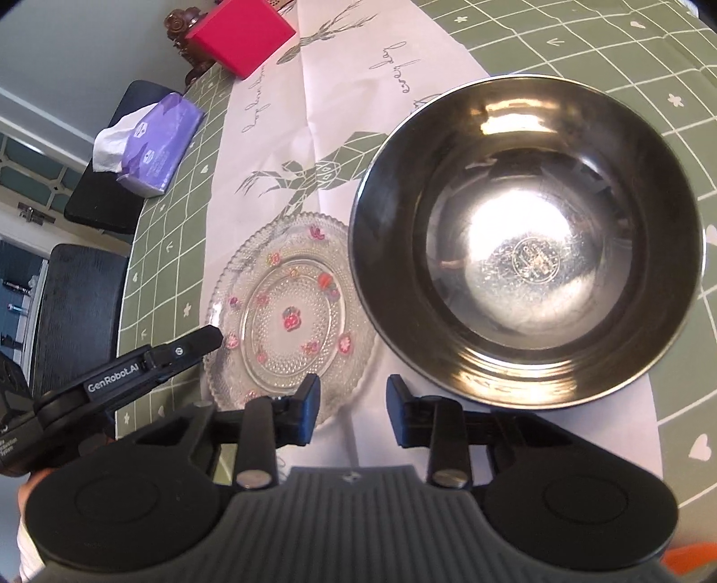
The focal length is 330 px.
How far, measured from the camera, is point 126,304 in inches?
15.55

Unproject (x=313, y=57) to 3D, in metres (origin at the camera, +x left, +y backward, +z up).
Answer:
(0.050, -0.329, 0.300)

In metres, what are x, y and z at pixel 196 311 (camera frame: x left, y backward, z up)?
(0.146, -0.288, -0.008)

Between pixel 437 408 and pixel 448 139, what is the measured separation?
116 millimetres

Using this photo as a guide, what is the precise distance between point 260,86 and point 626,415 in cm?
50.2

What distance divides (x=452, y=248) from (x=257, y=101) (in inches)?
13.84

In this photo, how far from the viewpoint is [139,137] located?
38.3 cm

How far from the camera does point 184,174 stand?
0.408 m

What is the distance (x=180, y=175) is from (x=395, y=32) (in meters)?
0.346

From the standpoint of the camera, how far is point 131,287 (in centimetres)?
40.0

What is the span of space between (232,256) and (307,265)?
92 millimetres

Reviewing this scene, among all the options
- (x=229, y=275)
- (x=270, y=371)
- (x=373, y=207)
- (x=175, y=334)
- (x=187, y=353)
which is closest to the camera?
(x=373, y=207)

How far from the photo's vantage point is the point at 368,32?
291 millimetres

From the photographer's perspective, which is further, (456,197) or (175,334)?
(175,334)

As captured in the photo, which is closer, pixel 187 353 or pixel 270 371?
pixel 187 353

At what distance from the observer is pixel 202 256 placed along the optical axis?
31.0 cm

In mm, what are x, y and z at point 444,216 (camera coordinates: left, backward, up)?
(-43, -152, 41)

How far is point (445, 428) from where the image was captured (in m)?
0.076

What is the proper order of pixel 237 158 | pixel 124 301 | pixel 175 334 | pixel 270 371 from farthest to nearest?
pixel 124 301
pixel 237 158
pixel 175 334
pixel 270 371

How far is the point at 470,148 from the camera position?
5.50 inches

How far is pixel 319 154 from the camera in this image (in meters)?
0.258

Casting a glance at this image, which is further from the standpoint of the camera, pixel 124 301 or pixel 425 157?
pixel 124 301

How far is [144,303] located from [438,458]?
40.9 cm
